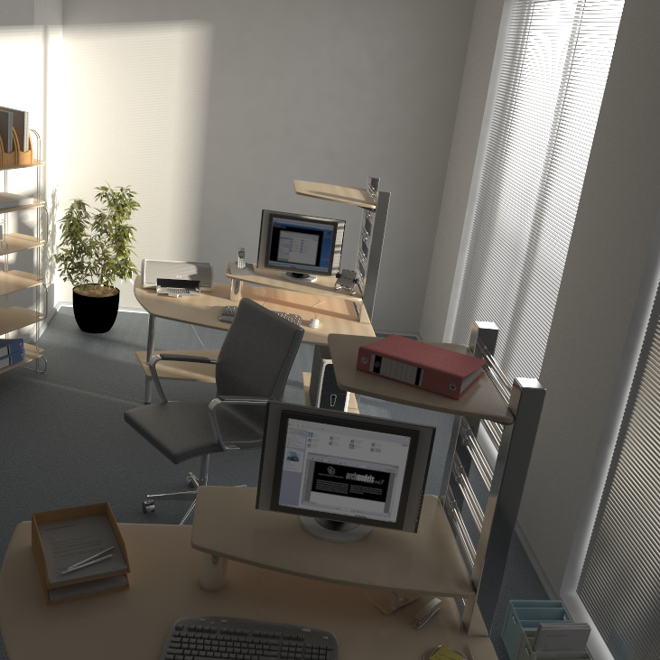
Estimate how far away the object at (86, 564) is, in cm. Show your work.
Edges: (60, 572), (112, 554)
Actual size: about 16.2 cm
Apparent size = sqrt((112 - 60)^2 + (572 - 554)^2) = 55 px
Focal length: about 800 px
Distance = focal length * actual size / apparent size = 800 * 16.2 / 55 = 235.6 cm
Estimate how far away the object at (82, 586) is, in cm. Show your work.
Edges: (44, 591), (111, 557)
Actual size: about 23.2 cm
Apparent size = sqrt((111 - 44)^2 + (591 - 557)^2) = 75 px
Distance = focal length * actual size / apparent size = 800 * 23.2 / 75 = 247.5 cm
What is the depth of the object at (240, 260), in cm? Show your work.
Edges: (241, 248), (241, 275)
Actual size: about 17.0 cm
Apparent size = 275 - 248 = 27 px
Distance = focal length * actual size / apparent size = 800 * 17.0 / 27 = 503.7 cm
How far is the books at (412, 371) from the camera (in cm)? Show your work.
Edges: (358, 348), (475, 381)
Actual size: about 36.2 cm
Apparent size = sqrt((475 - 358)^2 + (381 - 348)^2) = 122 px
Distance = focal length * actual size / apparent size = 800 * 36.2 / 122 = 237.4 cm
